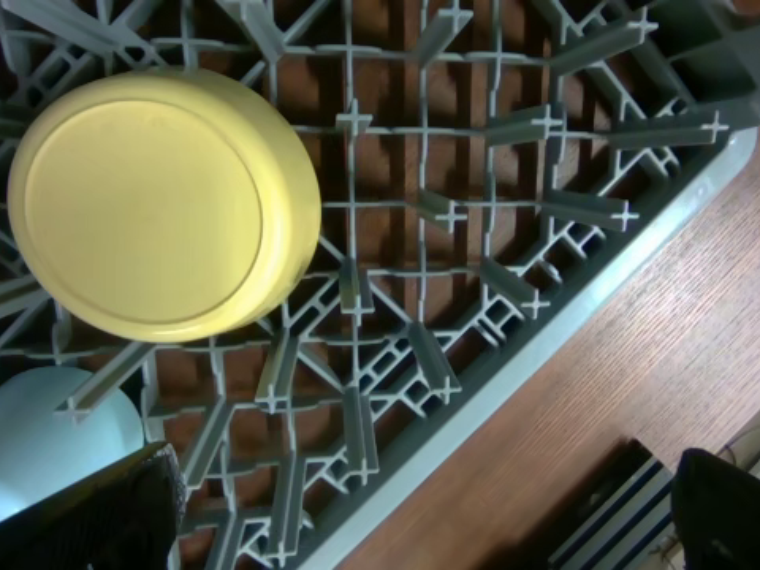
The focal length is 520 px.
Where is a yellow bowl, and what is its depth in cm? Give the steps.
Location: (163, 195)
Opposite edges: (163, 72), (163, 341)
Apparent span = 341 − 72 = 269 px
Actual span ≈ 10.0 cm
Distance from the camera = focal length × actual span ÷ apparent span = 520 × 10.0 ÷ 269 = 19.3 cm
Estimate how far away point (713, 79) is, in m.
0.273
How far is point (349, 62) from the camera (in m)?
0.256
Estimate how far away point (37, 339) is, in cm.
26.6
